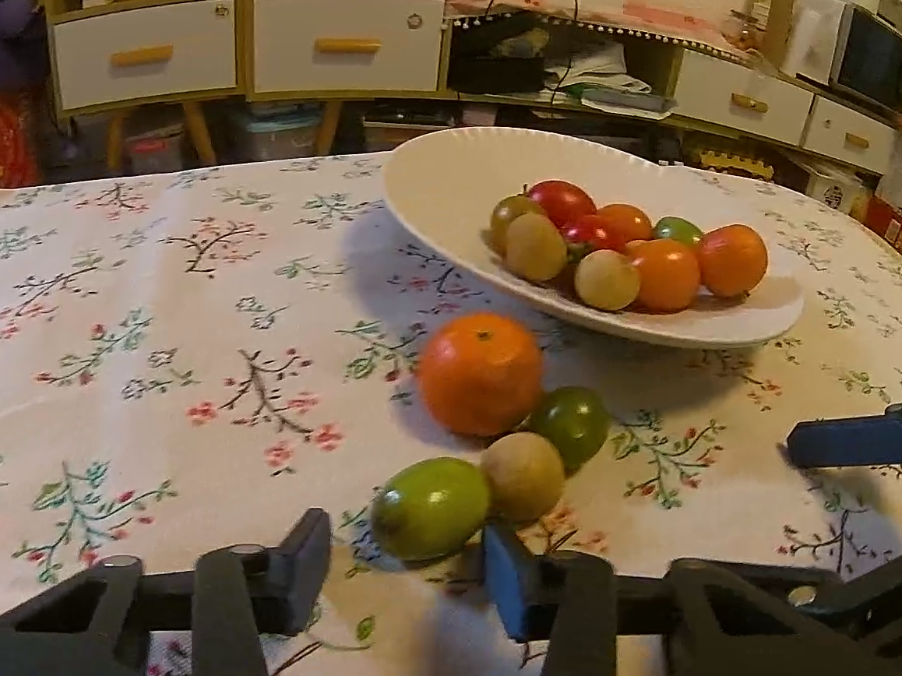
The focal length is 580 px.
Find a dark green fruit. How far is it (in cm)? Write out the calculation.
Location: (572, 424)
Opposite edges: (544, 395), (597, 451)
Apparent span = sqrt((597 - 544)**2 + (451 - 395)**2) = 77 px
True span ~ 2.6 cm
Depth = focal length * true span / apparent span = 580 * 2.6 / 77 = 19.6 cm
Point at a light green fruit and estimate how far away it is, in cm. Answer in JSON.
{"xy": [432, 519], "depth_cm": 15.2}
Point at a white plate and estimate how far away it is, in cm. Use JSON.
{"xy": [446, 204], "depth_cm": 27.1}
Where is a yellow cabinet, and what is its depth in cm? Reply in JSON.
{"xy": [244, 48], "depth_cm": 92.1}
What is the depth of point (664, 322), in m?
0.23
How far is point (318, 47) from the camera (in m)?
0.95
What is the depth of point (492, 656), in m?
0.14
